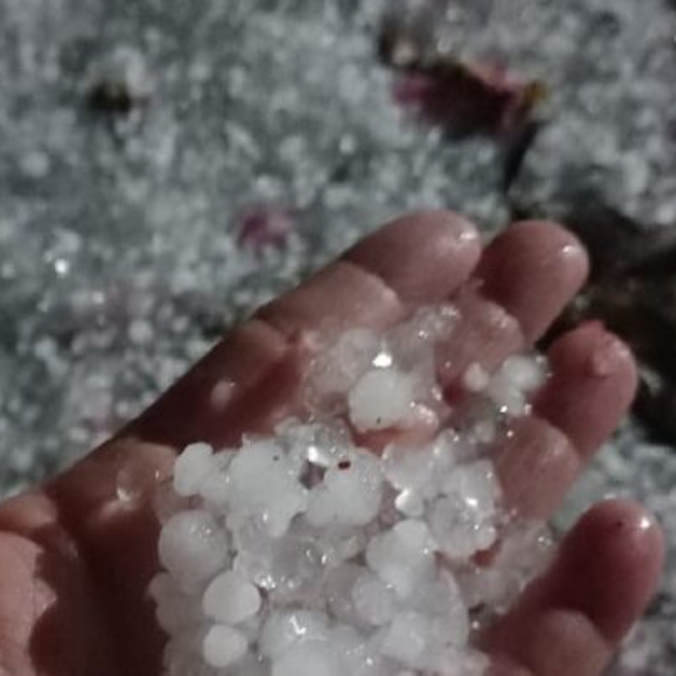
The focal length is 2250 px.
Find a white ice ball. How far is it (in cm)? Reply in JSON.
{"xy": [194, 546], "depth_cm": 35.1}
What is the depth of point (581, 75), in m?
0.447
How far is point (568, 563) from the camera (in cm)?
36.6
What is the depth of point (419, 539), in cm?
36.1
